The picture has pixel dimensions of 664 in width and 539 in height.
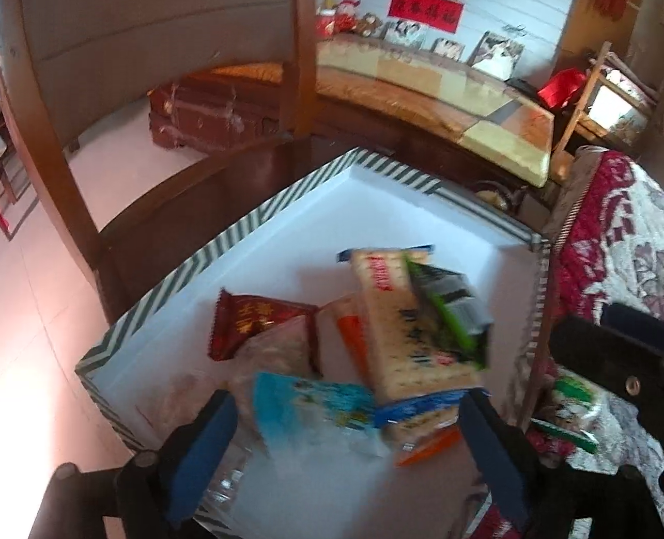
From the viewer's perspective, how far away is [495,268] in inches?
10.71

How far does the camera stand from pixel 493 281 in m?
0.261

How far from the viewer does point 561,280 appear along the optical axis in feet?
1.026

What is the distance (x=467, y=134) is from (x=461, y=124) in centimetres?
4.4

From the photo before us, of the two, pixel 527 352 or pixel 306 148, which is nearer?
pixel 527 352

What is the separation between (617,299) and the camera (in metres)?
0.291

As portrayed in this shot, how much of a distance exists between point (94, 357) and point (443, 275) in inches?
8.16

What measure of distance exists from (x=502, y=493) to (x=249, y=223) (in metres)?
0.230

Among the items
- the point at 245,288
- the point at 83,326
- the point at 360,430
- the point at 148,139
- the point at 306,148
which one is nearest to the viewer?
the point at 360,430

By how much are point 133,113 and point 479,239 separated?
6.998 ft

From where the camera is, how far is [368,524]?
5.04 inches

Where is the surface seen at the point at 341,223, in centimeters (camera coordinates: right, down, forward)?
(0.8, -4.2, 28.9)

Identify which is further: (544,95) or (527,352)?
(544,95)

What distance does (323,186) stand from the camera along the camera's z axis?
30.6 centimetres

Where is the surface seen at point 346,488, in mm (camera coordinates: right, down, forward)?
(7, 118, 142)

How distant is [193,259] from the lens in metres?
0.202

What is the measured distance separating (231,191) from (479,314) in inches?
10.81

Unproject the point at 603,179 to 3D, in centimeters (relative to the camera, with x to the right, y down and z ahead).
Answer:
(47.2, -18.0, 39.2)

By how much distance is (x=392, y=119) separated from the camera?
0.575m

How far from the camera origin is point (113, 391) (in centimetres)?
16.1

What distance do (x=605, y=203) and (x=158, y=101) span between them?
1.462 meters

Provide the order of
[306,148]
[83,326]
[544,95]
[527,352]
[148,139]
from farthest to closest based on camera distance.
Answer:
[148,139] > [544,95] > [83,326] > [306,148] > [527,352]

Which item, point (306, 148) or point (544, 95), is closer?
point (306, 148)
